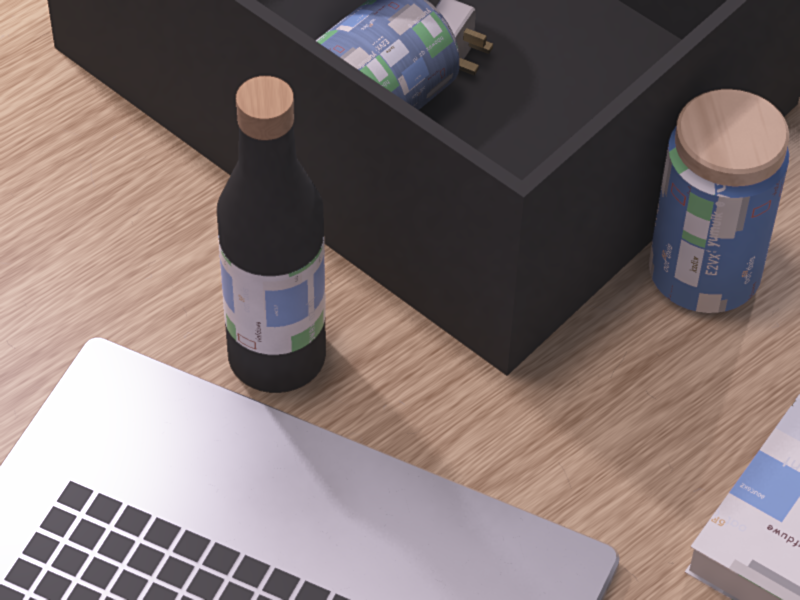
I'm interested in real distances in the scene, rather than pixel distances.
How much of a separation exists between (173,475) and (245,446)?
4.6cm

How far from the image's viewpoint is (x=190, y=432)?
1327 mm

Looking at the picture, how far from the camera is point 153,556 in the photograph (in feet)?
4.184

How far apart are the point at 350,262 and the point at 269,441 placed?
0.150 m

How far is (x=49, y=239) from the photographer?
4.683ft

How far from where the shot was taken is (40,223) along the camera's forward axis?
1.435 m

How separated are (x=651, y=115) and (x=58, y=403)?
0.387 meters

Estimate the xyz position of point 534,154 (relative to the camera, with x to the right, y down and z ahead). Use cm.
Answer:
(8.8, -9.5, 147.2)

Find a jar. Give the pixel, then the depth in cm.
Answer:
[719,200], 130.8 cm

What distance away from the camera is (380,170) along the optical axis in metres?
1.324

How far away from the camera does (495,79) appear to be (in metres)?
1.511

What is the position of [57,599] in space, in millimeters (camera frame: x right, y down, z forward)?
(-190, 166, 1258)

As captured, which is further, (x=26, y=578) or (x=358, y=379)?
(x=358, y=379)

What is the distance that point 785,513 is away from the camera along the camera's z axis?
1.280 meters

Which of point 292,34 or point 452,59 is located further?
point 452,59

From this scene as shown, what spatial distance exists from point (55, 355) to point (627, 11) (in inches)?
18.40

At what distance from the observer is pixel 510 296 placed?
1309 millimetres
